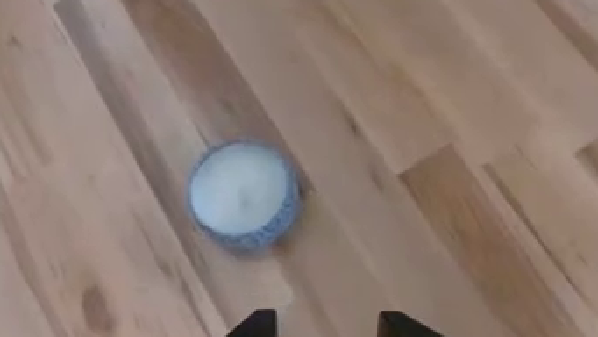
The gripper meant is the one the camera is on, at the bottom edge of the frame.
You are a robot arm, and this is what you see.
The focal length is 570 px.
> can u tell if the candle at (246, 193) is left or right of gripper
Left.
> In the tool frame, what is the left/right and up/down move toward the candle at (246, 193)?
Left: 32 mm, down: 36 mm.
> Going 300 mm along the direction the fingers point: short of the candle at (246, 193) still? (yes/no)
No.
